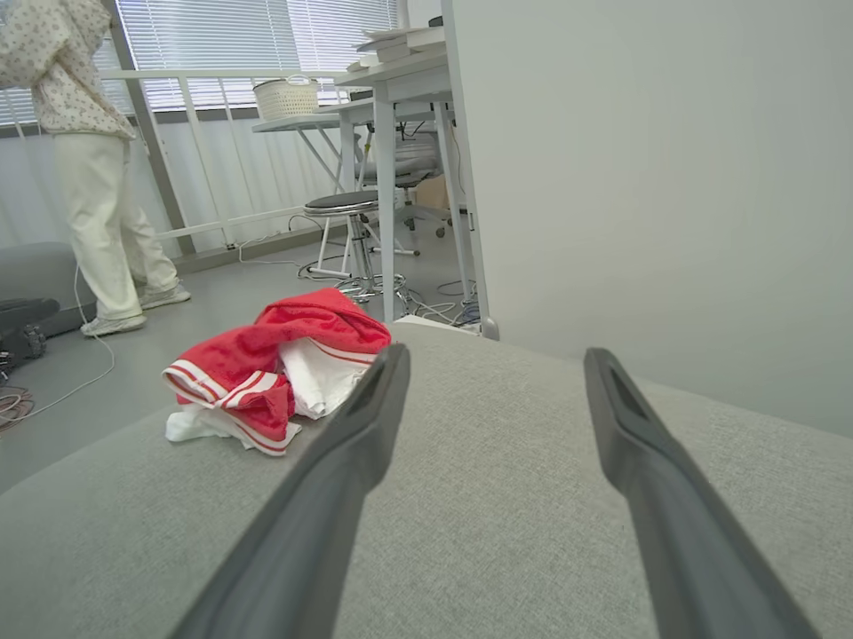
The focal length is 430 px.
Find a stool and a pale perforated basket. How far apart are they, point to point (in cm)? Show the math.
Stool: at (345, 205), depth ≈ 137.4 cm
Pale perforated basket: at (290, 94), depth ≈ 189.3 cm
Gap across the image ≈ 76.1 cm
Depth gap = 189.3 - 137.4 = 51.9 cm
Total distance = sqrt(gap across the image^2 + depth gap^2) = sqrt(76.1^2 + 51.9^2) = 92.1 cm
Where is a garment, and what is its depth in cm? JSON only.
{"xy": [68, 100], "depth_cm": 160.6}
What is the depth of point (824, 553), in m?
0.219
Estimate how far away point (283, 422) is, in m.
0.336
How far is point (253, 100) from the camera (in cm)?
275.1
